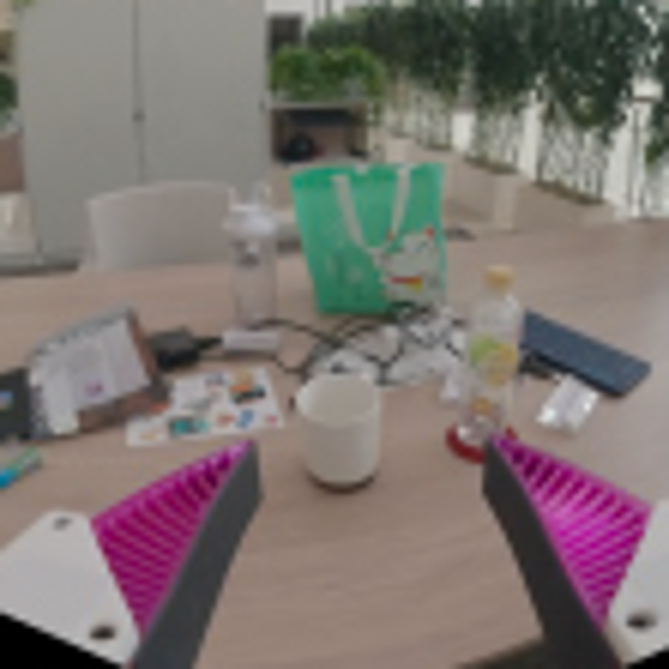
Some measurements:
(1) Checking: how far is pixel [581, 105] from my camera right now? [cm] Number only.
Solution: 281.0
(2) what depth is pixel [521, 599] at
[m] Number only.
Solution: 0.416
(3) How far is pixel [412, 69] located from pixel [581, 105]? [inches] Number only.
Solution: 81.5
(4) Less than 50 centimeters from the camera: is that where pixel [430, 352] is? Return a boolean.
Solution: false
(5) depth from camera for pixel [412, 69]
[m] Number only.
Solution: 4.392
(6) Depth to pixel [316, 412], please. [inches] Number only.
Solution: 23.4
